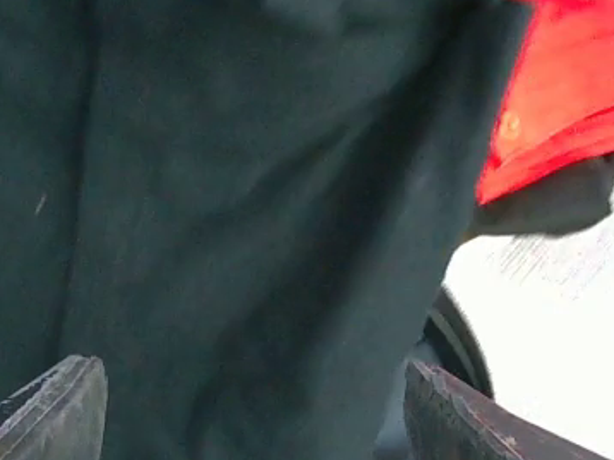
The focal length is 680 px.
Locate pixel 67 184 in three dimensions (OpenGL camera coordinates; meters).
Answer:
(-0.098, 0.019, -0.273)

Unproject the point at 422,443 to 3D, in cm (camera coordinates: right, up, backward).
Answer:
(2.3, -4.2, -13.0)

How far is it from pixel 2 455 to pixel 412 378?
0.272ft

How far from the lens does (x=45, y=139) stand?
275mm

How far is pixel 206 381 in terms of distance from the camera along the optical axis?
10.13 inches

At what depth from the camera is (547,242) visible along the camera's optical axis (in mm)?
465

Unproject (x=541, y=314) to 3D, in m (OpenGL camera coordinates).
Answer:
(0.155, -0.057, -0.453)

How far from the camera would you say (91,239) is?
0.26 m

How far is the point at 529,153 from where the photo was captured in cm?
33.9

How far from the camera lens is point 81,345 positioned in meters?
0.26

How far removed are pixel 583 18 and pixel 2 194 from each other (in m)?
0.29

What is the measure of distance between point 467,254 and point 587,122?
109mm

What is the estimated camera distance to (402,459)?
29.4 cm

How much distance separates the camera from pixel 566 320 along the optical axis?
0.46 metres

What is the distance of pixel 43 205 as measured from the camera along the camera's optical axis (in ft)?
0.90
